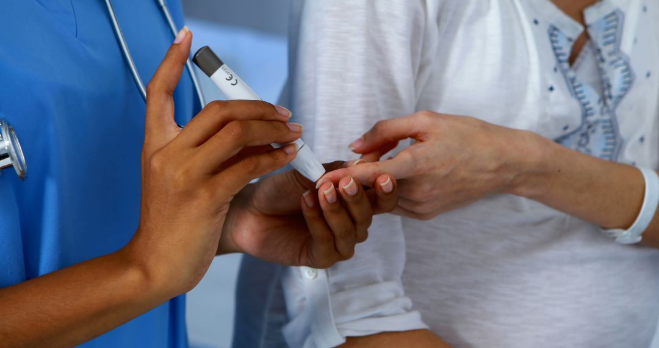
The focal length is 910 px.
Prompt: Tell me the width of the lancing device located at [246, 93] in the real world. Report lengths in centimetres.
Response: 1.8 centimetres

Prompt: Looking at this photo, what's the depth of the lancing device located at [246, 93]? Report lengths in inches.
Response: 20.5 inches

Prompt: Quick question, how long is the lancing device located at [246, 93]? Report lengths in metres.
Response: 0.100 metres

